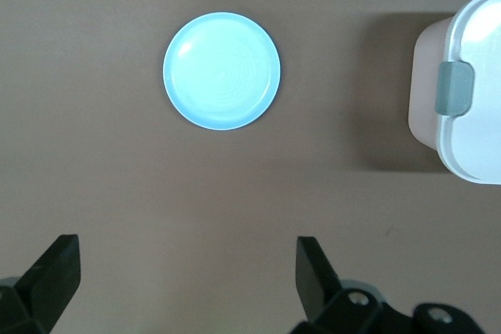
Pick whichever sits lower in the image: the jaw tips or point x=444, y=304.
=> Point x=444, y=304.
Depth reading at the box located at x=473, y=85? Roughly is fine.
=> 44 centimetres.
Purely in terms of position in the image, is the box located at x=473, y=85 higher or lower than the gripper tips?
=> Higher.
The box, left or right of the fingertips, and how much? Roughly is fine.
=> Right by 33 centimetres.
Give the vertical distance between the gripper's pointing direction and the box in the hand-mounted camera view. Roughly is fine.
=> Up by 8 centimetres.
